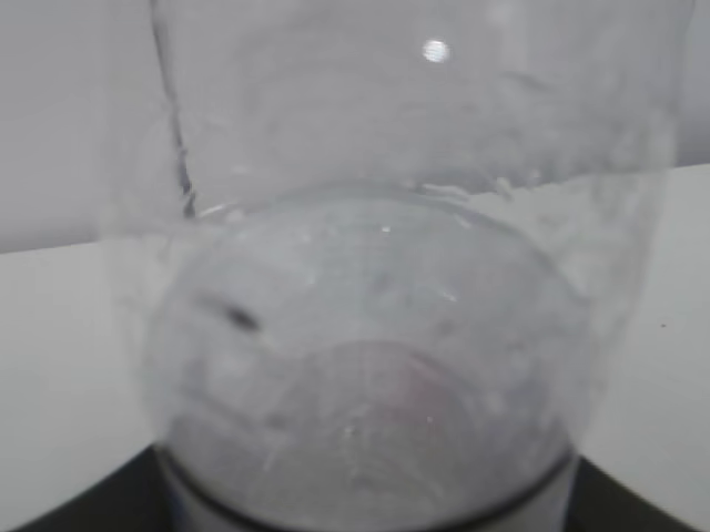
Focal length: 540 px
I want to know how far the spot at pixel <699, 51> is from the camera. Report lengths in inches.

Estimated at 17.0 in.

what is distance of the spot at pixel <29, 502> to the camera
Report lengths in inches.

The spot at pixel <29, 502> sits about 7.1 in away.

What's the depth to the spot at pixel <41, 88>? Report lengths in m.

That's 0.315 m.

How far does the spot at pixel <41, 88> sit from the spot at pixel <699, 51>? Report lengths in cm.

Close to 46.9 cm.

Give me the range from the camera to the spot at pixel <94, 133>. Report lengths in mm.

Around 332 mm.

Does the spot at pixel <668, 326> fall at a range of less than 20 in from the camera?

yes

